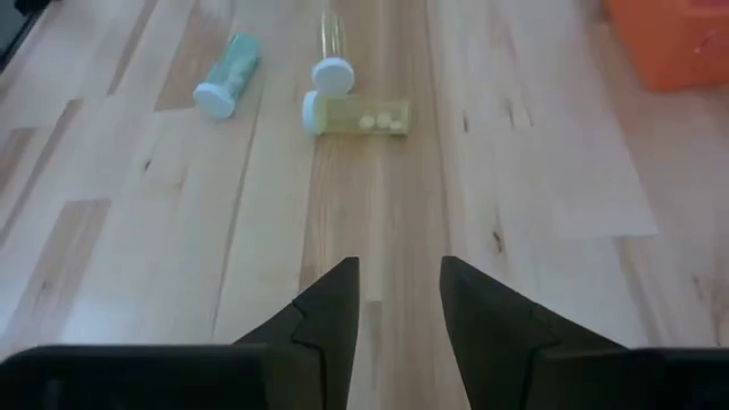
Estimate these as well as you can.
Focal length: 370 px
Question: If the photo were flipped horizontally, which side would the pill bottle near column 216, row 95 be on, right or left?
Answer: Right

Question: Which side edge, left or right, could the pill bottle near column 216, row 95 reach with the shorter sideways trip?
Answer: Left

